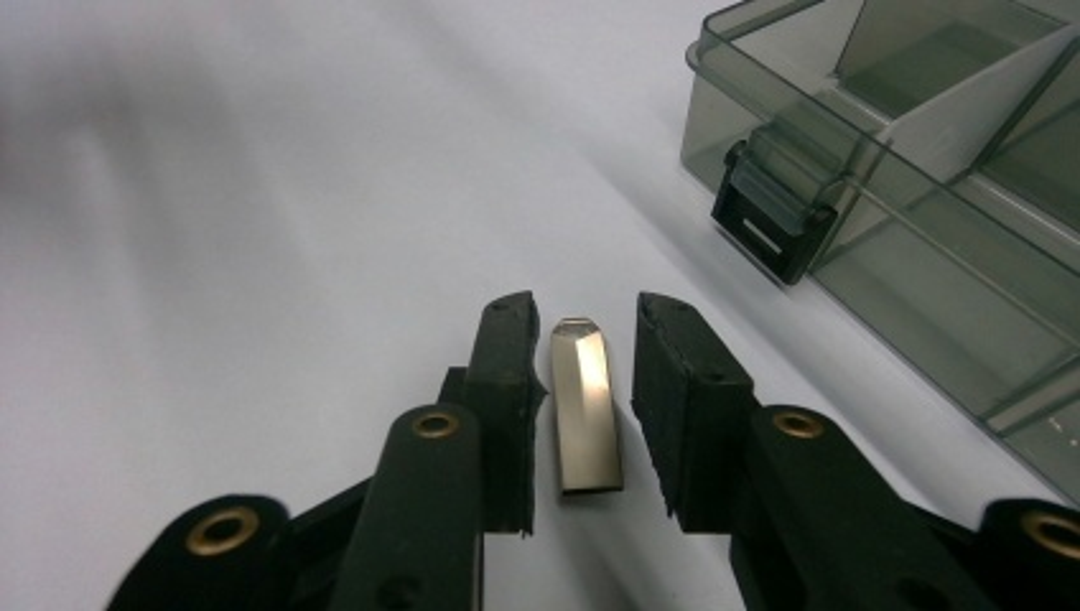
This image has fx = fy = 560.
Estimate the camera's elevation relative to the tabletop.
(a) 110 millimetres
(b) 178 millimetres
(a) 110 millimetres

